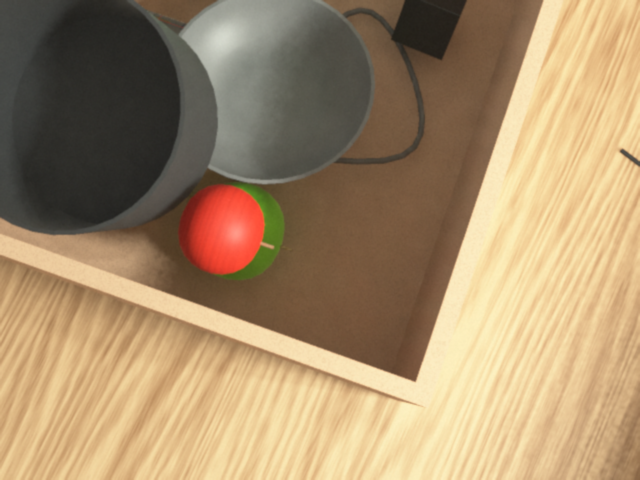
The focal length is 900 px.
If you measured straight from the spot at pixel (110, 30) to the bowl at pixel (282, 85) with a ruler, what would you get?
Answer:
roughly 143 millimeters
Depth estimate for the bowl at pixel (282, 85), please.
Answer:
roughly 735 millimeters
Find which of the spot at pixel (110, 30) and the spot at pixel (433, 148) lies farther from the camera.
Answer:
the spot at pixel (433, 148)
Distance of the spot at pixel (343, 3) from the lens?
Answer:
roughly 802 millimeters
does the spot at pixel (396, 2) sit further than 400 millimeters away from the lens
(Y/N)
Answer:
Y
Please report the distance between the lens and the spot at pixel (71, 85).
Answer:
roughly 684 millimeters
